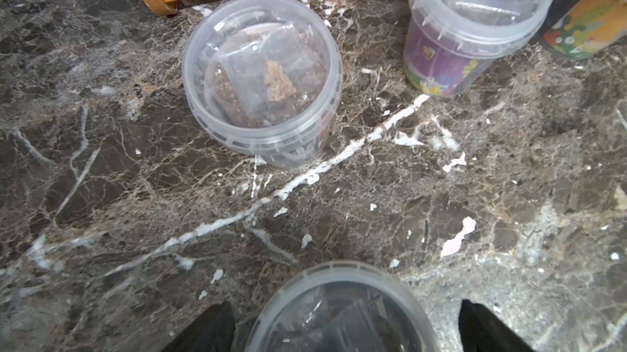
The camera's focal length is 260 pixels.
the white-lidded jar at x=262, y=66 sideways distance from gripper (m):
left 0.038
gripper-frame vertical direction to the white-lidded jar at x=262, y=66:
up
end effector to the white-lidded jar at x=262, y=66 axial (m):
0.062
